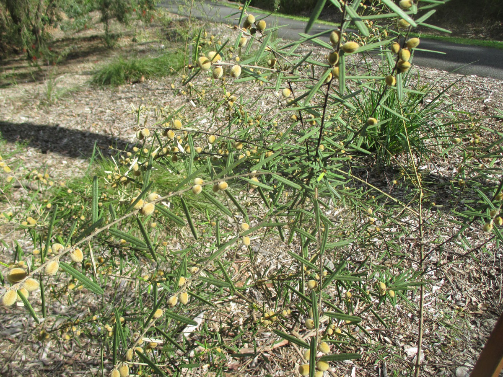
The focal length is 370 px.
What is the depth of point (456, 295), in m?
1.35
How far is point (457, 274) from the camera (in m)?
1.40
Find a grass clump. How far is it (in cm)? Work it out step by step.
Location: (138, 68)
Opposite edges: (91, 78), (182, 60)
Size in pixels = √((182 − 91)² + (78 − 60)²) = 93 px
Real size ≈ 80.0 cm
Distance = focal length × real size / size in pixels = 370 × 80.0 / 93 = 318.3 cm
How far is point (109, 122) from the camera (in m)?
2.71
